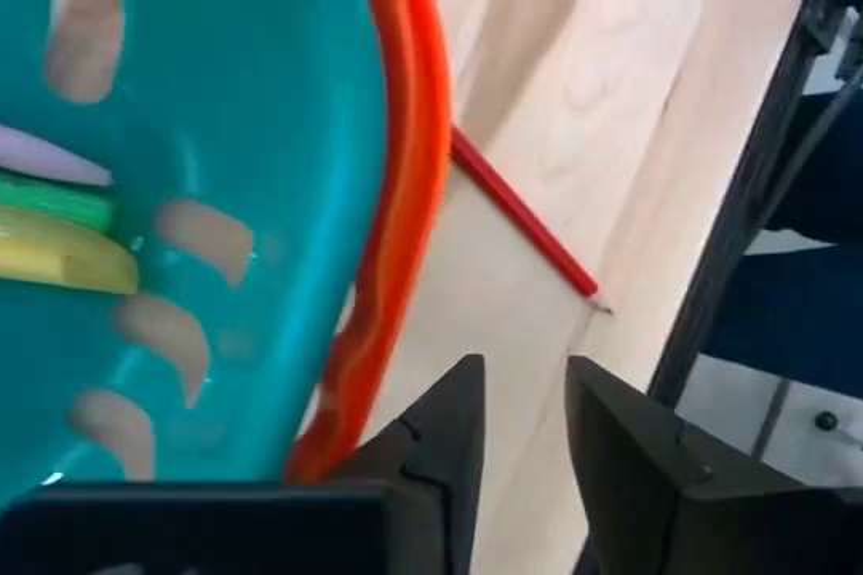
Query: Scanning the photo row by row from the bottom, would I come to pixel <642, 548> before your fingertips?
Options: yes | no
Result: yes
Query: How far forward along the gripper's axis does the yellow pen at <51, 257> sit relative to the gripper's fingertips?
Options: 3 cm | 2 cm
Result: 2 cm
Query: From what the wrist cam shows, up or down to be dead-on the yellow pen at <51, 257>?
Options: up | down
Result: up
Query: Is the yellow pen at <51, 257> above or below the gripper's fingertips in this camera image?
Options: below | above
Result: above
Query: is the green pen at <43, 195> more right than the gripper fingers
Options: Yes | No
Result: No
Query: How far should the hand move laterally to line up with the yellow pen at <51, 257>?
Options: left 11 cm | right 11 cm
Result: left 11 cm
